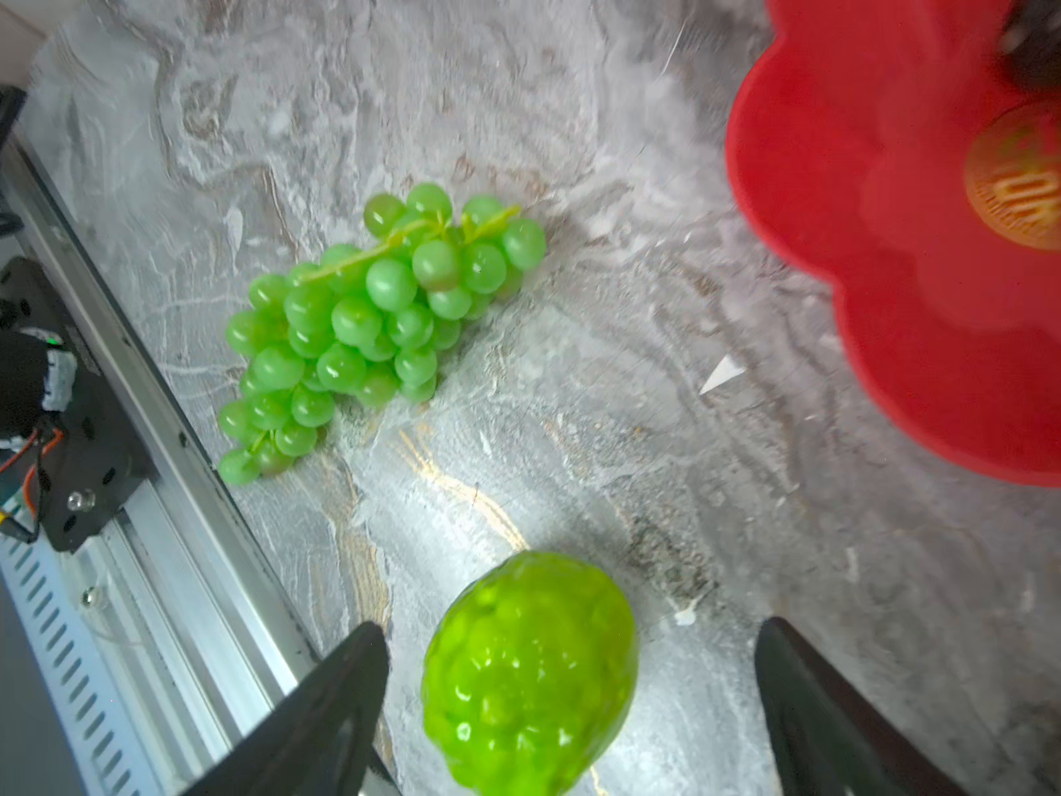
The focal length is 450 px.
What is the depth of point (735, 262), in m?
0.202
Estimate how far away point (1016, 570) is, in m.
0.161
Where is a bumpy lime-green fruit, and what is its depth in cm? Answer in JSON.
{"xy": [530, 675], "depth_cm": 12.9}
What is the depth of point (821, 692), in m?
0.074
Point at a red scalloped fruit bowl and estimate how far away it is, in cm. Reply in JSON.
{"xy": [1034, 305], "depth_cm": 16.9}
